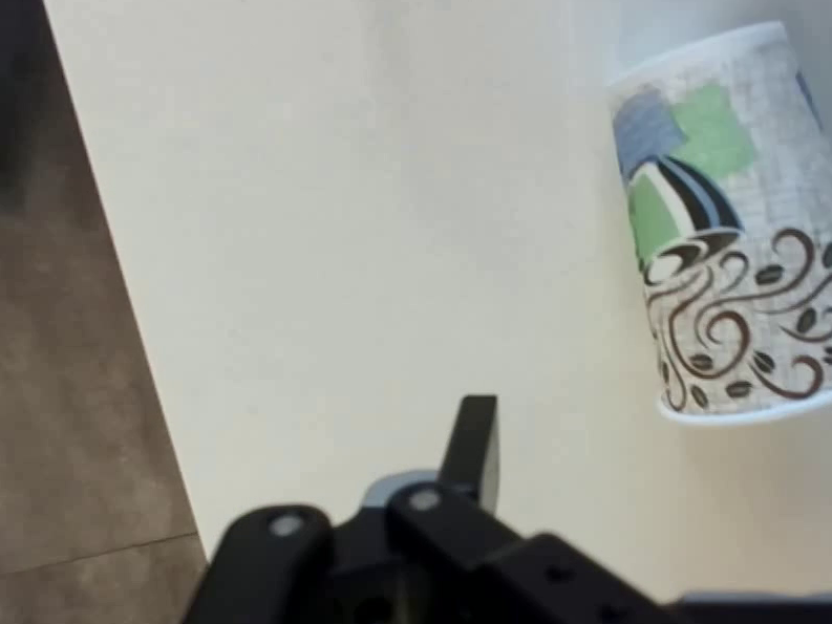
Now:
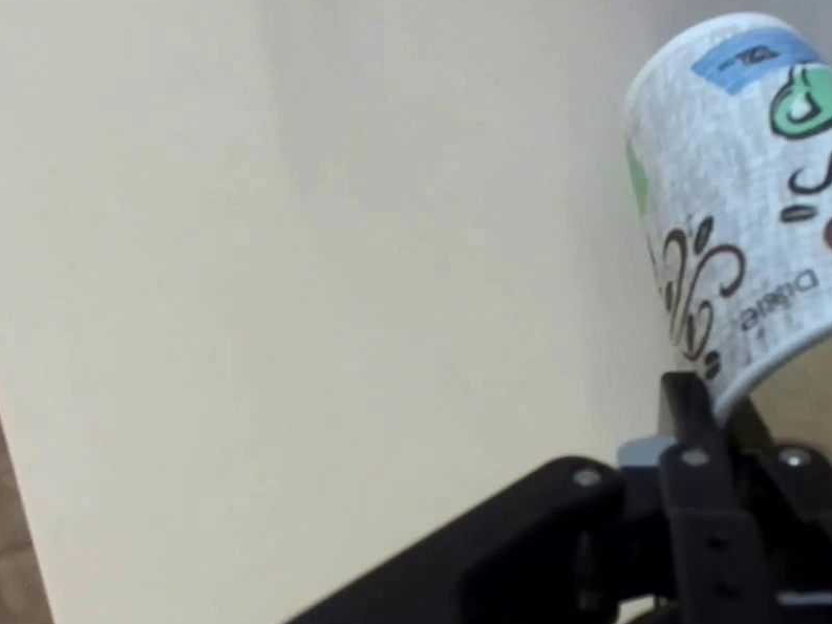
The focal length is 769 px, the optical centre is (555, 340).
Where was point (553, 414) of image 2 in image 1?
[678, 512]
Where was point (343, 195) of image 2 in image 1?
[477, 329]
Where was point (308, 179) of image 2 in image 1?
[446, 318]
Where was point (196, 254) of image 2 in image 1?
[351, 391]
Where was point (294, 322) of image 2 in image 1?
[436, 443]
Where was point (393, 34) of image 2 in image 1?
[520, 178]
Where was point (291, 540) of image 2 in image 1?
out of view
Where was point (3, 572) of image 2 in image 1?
[197, 550]
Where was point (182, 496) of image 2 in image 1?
hidden
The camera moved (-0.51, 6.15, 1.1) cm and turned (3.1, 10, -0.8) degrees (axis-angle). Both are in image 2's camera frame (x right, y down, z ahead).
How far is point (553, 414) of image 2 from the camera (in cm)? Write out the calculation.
Same point in image 1: (678, 512)
Lens distortion: small
Without the rotation = (678, 512) rotated by (-3.1, -10, 0.8) degrees = (541, 555)
Parallax in y = 555 - 414 = 141 px
Pixels from centre = 555 - 340 = 215 px
Depth = (focal length * move down - pixels from centre * move ahead) / parallax = (769 * 6.15 - 215 * 1.1) / 141 = (4729.35 - 236.5) / 141 = 4492.85 / 141 = 31.9 cm
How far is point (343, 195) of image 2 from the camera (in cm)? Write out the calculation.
Same point in image 1: (477, 329)
Lens distortion: small
Without the rotation = (477, 329) rotated by (-3.1, -10, 0.8) degrees = (337, 369)
Parallax in y = 369 - 195 = 174 px
Pixels from centre = 369 - 340 = 29 px
Depth = (focal length * move down - pixels from centre * move ahead) / parallax = (769 * 6.15 - 29 * 1.1) / 174 = (4729.35 - 31.9) / 174 = 4697.45 / 174 = 27.0 cm
